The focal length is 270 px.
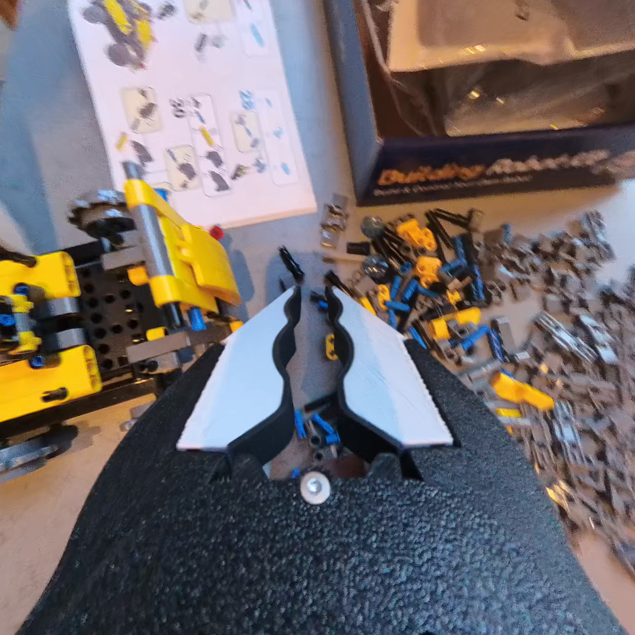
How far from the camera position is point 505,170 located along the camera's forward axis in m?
0.164

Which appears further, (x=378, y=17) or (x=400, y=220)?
(x=400, y=220)

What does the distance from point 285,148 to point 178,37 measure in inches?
4.08

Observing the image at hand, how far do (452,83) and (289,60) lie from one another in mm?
131

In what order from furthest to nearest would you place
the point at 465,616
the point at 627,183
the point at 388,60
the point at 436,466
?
the point at 627,183, the point at 388,60, the point at 436,466, the point at 465,616

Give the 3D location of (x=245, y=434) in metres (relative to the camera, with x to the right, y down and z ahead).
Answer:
(-0.018, 0.029, 0.065)

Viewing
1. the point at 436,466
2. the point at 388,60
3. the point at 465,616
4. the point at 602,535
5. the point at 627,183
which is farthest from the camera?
the point at 627,183

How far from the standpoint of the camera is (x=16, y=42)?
179mm

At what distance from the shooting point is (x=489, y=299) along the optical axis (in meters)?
0.182

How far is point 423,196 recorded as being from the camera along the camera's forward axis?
18.4cm

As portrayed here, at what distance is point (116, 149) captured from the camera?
0.177 meters

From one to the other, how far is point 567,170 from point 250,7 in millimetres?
243

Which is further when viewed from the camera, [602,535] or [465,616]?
[602,535]

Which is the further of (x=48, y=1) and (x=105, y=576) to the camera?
(x=48, y=1)

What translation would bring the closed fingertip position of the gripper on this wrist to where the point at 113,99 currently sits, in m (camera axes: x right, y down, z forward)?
(-0.136, -0.133, 0.026)

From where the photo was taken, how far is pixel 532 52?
119 millimetres

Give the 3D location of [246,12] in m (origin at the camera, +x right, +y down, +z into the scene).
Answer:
(-0.050, -0.214, 0.187)

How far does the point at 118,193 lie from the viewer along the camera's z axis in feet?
0.461

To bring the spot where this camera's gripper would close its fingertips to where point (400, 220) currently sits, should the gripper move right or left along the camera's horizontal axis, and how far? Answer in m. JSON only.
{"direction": "right", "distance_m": 0.059}

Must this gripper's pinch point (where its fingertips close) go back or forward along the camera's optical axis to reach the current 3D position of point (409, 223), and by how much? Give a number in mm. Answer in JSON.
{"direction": "forward", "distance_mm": 30}

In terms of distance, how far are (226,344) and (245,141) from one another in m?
0.162

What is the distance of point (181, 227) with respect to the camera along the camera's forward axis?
101 mm

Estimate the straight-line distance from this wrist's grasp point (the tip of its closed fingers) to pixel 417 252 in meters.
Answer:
0.079

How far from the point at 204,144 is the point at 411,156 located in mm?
138

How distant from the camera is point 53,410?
0.438 feet

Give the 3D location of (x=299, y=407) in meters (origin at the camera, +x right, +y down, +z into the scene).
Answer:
(-0.012, 0.057, 0.169)

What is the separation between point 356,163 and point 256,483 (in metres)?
0.187
